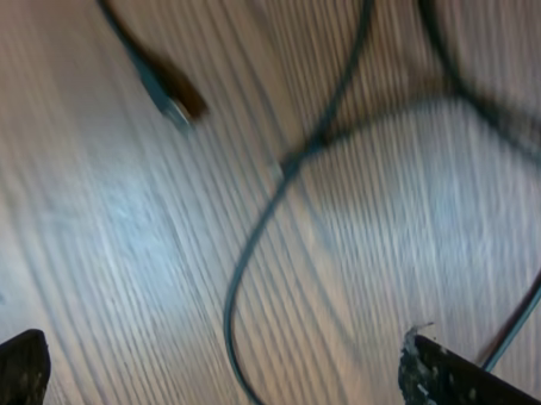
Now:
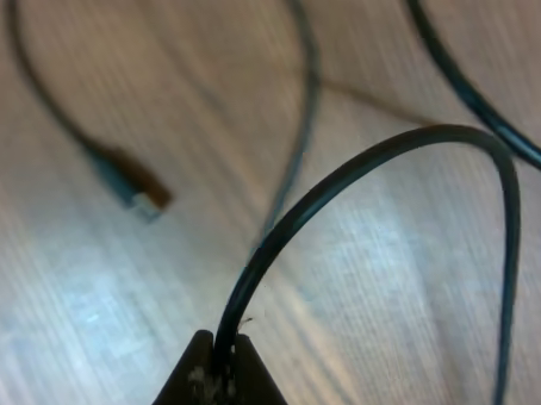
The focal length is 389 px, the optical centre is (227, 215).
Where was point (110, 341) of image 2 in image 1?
[135, 235]
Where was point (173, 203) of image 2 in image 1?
[206, 115]
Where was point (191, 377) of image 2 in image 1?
on the gripper
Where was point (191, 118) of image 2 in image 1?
[236, 32]
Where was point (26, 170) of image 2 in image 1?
[77, 66]
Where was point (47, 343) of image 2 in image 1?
[81, 228]
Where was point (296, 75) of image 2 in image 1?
out of view
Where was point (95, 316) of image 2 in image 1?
[126, 211]
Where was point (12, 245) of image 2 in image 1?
[59, 135]
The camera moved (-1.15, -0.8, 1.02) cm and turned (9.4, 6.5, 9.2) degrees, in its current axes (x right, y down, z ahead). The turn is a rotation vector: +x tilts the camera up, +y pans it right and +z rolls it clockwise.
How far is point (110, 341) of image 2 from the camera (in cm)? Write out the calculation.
In image 1: (135, 235)
Lens distortion: small
Corrected for the turn = (135, 235) rotated by (-9.4, -6.5, -9.2) degrees = (94, 321)
Disparity in y = 321 - 341 = -20 px
Pixels from centre = 321 - 215 = 106 px
Depth = (focal length * move down - pixels from centre * move ahead) / disparity = (389 * (-0.8) - 106 * 1.02) / (-20) = (-311.2 - 108.12) / (-20) = -419.32 / (-20) = 21.0 cm
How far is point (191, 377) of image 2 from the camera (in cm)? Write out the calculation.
In image 1: it moves with the camera, so can't triangulate
Depth ≈ 6.9 cm
